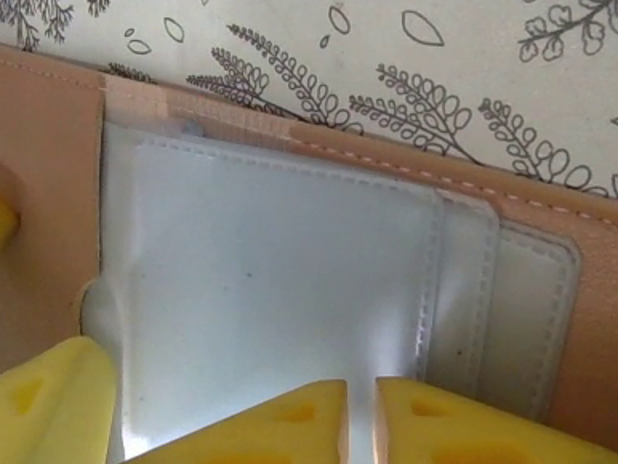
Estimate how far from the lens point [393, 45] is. 0.083 m
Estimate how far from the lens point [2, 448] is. 0.100 m
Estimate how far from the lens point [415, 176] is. 0.086 m
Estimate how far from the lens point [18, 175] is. 0.146 m
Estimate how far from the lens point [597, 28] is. 0.067 m
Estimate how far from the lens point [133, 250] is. 0.126 m
